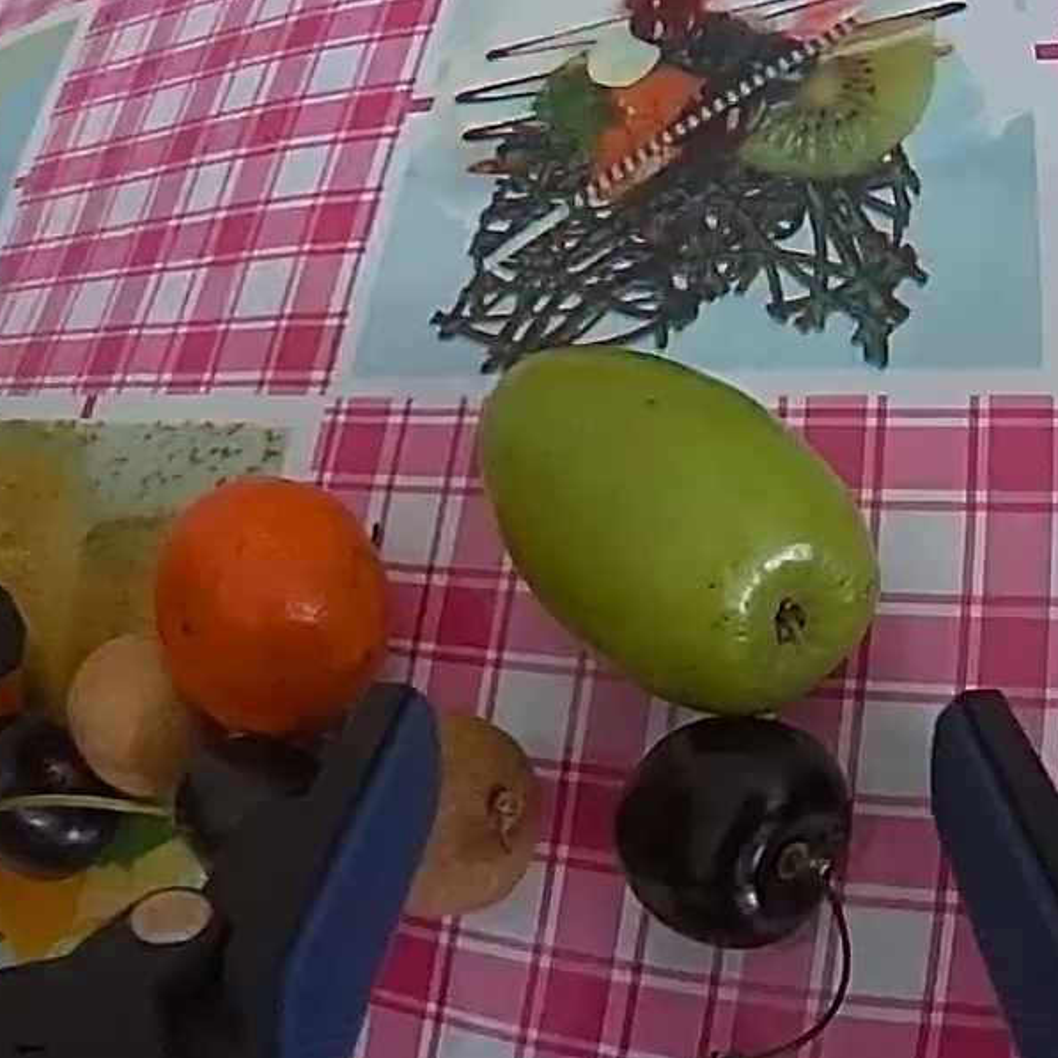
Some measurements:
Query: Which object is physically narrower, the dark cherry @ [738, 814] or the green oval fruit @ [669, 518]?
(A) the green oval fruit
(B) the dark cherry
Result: B
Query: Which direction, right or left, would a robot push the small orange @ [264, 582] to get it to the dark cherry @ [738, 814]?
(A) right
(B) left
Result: A
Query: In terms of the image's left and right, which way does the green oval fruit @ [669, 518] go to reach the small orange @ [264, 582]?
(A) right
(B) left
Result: B
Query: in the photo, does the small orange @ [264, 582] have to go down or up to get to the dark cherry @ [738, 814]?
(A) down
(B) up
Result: A
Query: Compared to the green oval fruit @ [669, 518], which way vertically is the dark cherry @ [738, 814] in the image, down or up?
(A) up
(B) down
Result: B
